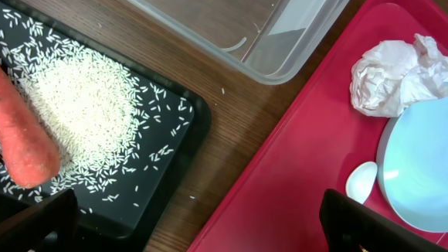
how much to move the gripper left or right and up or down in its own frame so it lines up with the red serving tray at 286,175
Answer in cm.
9.6 cm to the right, 11.3 cm down.
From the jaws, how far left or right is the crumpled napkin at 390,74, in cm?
18.8 cm to the right.
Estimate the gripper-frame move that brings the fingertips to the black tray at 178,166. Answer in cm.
2.3 cm to the left, 9.1 cm down, 13.8 cm forward.
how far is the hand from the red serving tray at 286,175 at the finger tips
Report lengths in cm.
21.1 cm.
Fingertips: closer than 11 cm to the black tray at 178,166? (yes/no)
No.
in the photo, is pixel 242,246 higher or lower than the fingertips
Lower.
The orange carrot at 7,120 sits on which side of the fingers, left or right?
Left.
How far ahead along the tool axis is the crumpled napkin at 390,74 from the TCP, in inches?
6.6 in.
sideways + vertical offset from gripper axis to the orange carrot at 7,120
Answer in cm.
15.9 cm to the left, 2.3 cm down.
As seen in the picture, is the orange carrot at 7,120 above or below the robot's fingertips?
Above.
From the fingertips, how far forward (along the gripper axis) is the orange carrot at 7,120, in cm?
11.0 cm.
